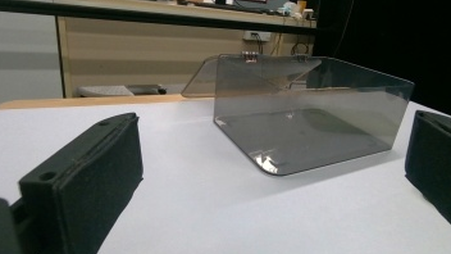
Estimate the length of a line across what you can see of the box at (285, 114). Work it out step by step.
Actual span ≈ 25.5 cm
Edge pixels: (214, 113), (401, 118)
Span in the image = √((401 - 214)² + (118 - 113)²) = 187 px
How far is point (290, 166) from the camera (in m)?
0.299
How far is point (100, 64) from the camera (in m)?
1.334
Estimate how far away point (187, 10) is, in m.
1.414
